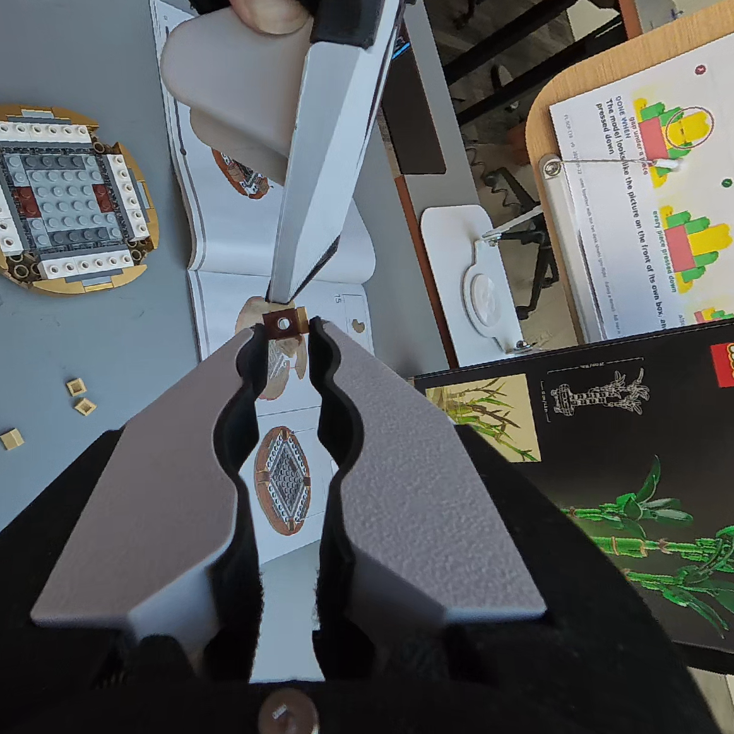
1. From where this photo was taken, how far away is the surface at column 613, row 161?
0.433 m
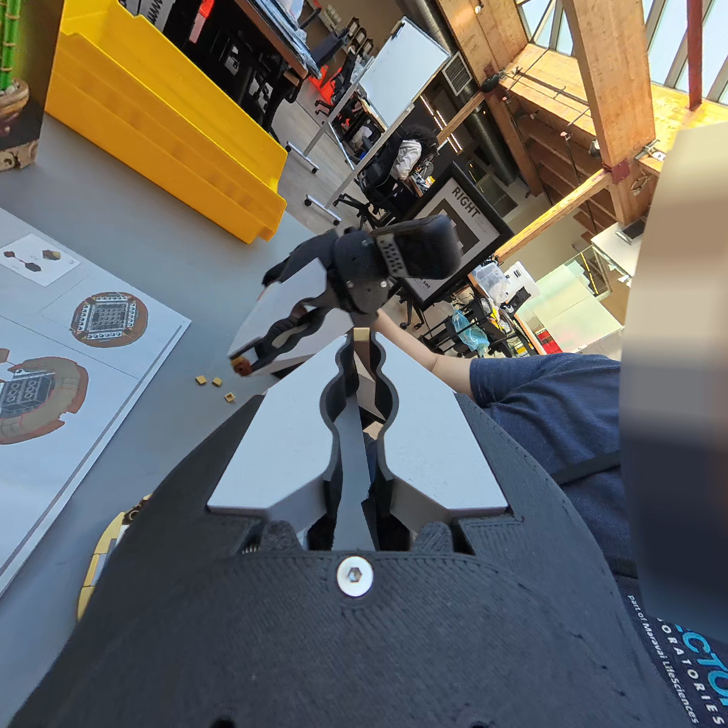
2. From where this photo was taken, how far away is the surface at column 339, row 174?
4.305 m
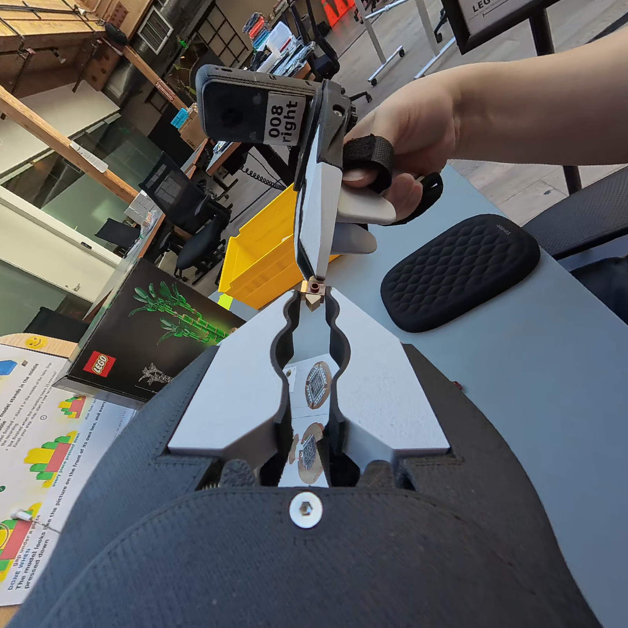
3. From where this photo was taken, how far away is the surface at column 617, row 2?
1.404 m
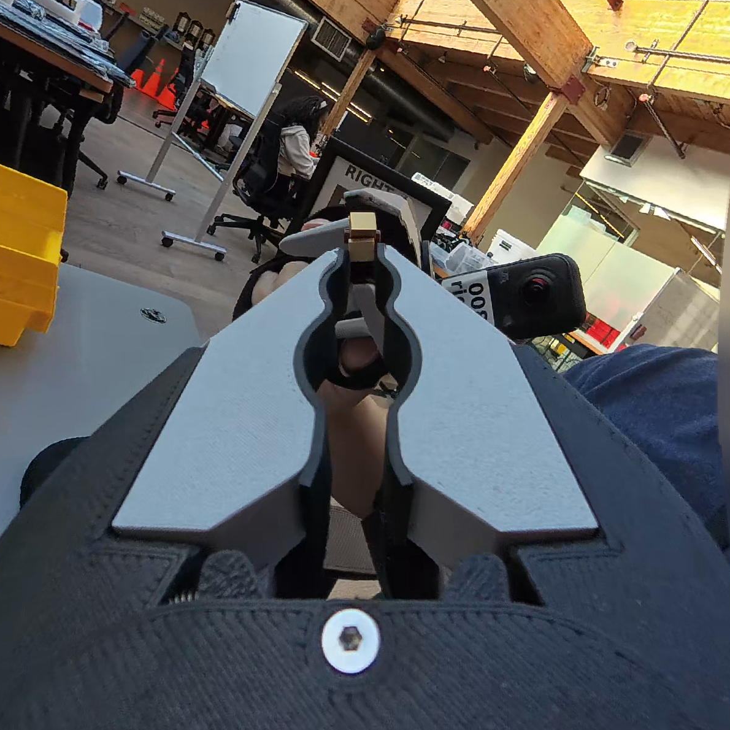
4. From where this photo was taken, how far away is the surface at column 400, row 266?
0.118 m
